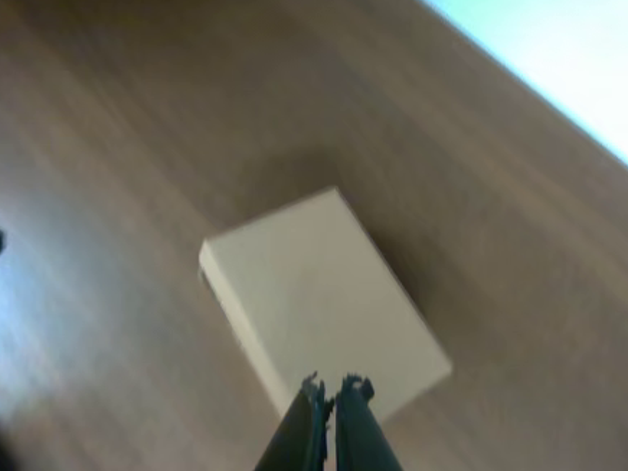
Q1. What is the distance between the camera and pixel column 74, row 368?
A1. 496 mm

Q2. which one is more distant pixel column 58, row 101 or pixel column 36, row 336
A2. Pixel column 58, row 101

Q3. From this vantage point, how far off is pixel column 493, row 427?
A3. 471 mm

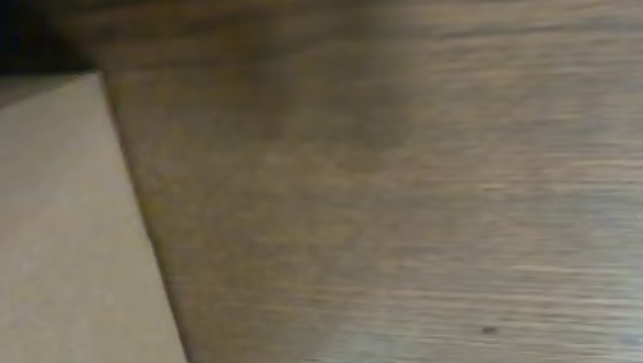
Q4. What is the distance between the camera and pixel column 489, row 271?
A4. 135 mm

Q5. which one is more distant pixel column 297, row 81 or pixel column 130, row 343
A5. Pixel column 130, row 343

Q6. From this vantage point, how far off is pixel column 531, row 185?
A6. 123 mm

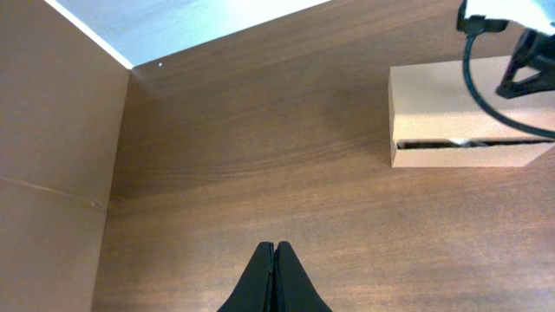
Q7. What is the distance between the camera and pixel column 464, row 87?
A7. 387 mm

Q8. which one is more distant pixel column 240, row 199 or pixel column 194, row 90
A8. Pixel column 194, row 90

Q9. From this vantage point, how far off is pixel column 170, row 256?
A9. 564 mm

